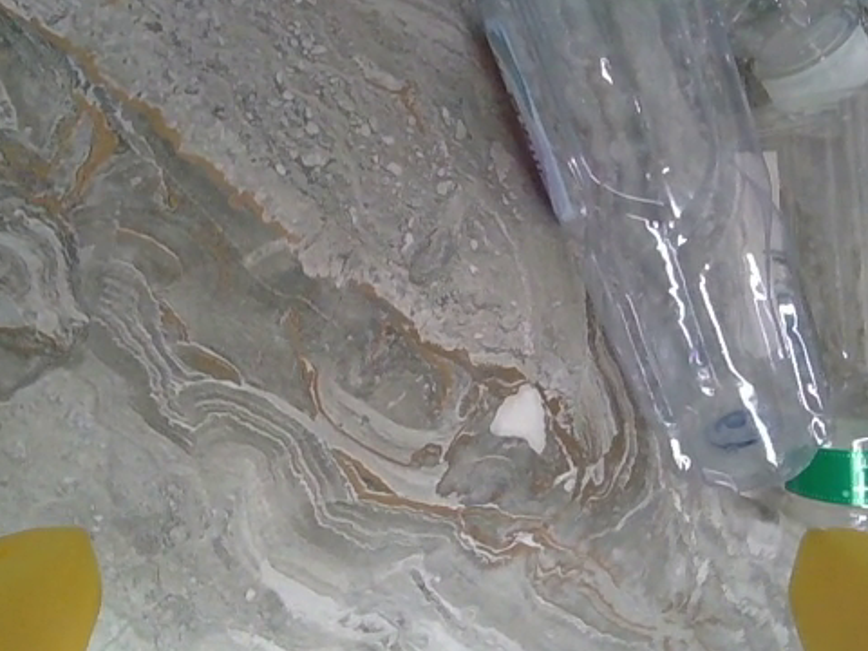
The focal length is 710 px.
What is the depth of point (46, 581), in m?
0.083
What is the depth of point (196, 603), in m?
0.164
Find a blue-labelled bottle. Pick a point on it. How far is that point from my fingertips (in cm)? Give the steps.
Where the fingertips would meet: pixel (441, 568), depth: about 9.3 cm
Blue-labelled bottle: pixel (606, 29), depth: about 16.9 cm
Forward = object depth - fingertip depth = 16.9 - 9.3 = 7.6 cm
Right of the fingertips: about 4.1 cm
Down from the fingertips: about -10.0 cm
Straight-line distance = sqrt(forward^2 + right^2 + down^2) = sqrt(7.6^2 + 4.1^2 + (-10.0)^2) = 13.2 cm
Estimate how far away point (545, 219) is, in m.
0.214
